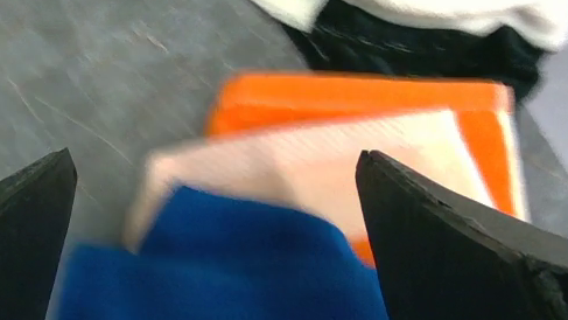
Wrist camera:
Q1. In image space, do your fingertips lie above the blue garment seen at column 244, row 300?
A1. yes

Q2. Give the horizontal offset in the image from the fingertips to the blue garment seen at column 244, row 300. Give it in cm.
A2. right by 1.0 cm

